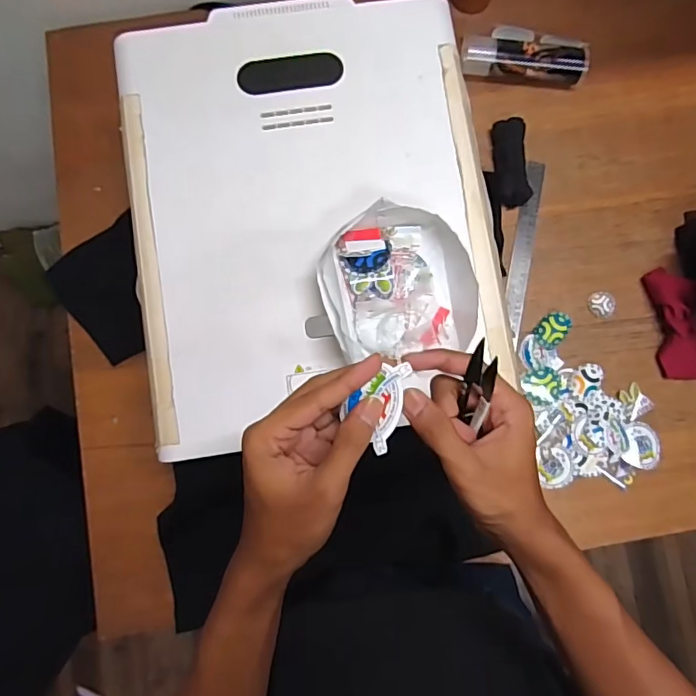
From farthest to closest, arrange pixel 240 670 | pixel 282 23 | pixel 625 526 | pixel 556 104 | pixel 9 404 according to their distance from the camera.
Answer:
pixel 9 404
pixel 556 104
pixel 625 526
pixel 282 23
pixel 240 670

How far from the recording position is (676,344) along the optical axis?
2.345ft

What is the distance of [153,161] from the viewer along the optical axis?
0.595 m

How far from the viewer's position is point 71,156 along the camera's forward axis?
77.5 centimetres

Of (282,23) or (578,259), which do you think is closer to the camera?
(282,23)

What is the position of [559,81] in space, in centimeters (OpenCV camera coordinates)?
(31.8, -40.0, 77.9)

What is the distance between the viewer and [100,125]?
0.794 metres

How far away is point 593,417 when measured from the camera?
0.704 metres

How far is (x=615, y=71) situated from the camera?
0.793 metres

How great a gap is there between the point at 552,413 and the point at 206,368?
47.3 centimetres

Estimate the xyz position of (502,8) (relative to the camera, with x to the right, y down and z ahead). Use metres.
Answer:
(0.245, -0.539, 0.827)

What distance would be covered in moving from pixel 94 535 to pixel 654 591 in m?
1.472

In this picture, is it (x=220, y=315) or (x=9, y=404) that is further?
(x=9, y=404)

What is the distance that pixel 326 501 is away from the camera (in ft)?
1.030

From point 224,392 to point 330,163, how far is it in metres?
0.289

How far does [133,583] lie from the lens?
0.665 metres

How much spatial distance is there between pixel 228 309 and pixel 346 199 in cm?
18.5

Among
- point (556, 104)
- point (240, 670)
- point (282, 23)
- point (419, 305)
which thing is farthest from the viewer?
point (556, 104)

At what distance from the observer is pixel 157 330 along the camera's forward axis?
1.862ft

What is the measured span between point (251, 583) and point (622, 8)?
3.215 ft

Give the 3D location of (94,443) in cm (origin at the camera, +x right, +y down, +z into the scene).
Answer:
(-34.5, 13.1, 70.1)

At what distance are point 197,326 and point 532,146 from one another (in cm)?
56.8

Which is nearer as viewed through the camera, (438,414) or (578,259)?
(438,414)
